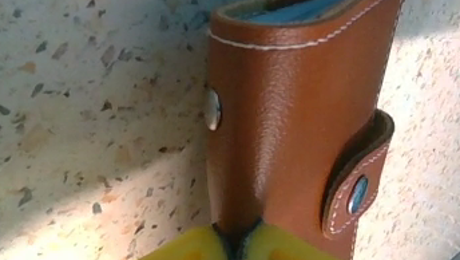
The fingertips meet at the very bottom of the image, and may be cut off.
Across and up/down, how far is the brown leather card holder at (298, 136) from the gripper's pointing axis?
Right by 1.1 centimetres, then up by 2.1 centimetres.
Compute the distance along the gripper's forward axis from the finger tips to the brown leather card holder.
0.9 centimetres.
